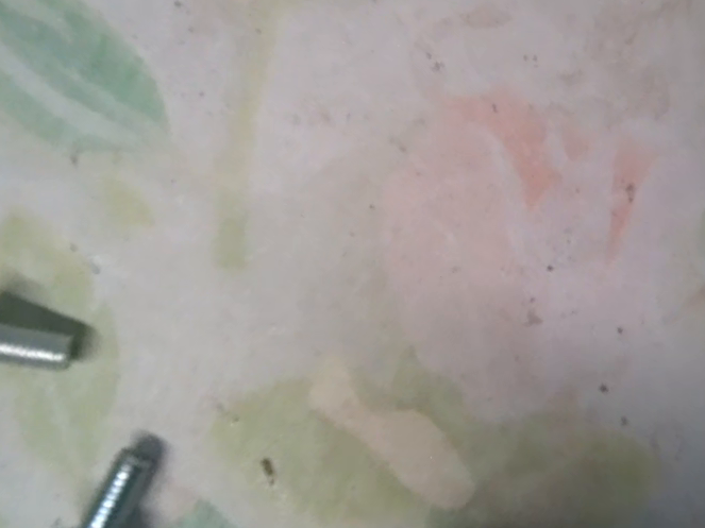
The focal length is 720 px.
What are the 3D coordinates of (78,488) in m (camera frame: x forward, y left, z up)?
(0.128, 0.040, -0.032)

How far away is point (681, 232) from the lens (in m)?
0.101

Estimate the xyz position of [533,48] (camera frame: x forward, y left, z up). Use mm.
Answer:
(106, -28, 31)

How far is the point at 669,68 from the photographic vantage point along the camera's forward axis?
0.100 metres

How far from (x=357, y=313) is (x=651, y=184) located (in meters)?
0.049

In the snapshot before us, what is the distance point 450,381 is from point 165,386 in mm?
45

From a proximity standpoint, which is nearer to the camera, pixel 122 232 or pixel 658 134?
pixel 658 134

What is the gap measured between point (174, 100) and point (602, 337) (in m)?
0.075

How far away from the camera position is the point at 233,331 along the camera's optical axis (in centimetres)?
12.0

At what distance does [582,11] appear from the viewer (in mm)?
103

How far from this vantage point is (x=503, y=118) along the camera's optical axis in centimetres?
10.7

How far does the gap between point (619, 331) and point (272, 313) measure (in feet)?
0.176

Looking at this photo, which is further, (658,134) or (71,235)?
(71,235)

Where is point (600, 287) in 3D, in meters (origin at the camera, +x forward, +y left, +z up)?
(0.105, -0.038, -0.003)

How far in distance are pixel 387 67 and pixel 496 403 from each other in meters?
0.051

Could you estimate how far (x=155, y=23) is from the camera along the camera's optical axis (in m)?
0.121

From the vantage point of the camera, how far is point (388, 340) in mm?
114

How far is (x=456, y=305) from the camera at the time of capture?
111 mm

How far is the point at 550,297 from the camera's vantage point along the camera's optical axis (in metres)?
0.107
